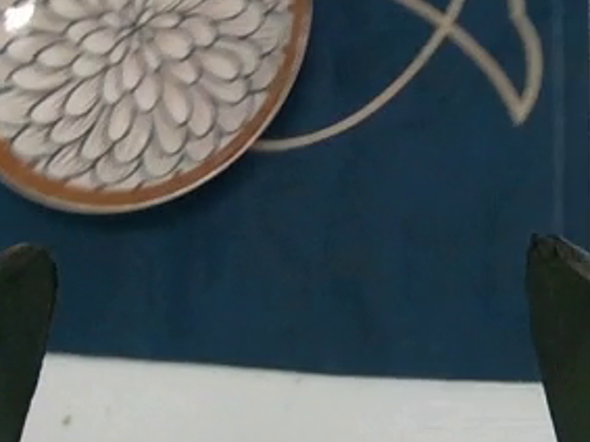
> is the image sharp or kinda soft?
It's a bit soft and blurry overall.
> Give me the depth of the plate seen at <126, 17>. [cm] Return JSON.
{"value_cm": 44.8}
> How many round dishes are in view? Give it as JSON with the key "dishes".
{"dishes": 1}
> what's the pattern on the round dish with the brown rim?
layered flower petals
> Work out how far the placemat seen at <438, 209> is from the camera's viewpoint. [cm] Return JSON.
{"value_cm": 40.7}
